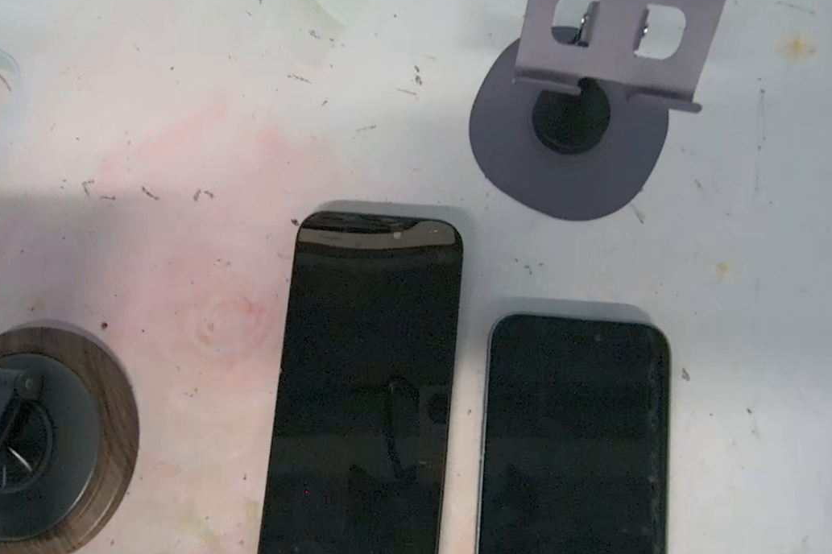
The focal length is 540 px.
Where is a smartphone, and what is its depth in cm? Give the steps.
Location: (367, 365)
Edges: (276, 402), (448, 418)
Span in the image = √((448 - 276)² + (418 - 402)²) = 173 px
Actual span ≈ 7.2 cm
Depth = focal length · actual span / span in the image = 540 · 7.2 / 173 = 22.5 cm
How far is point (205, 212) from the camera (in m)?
0.249
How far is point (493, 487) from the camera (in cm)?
21.7
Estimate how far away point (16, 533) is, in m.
0.222
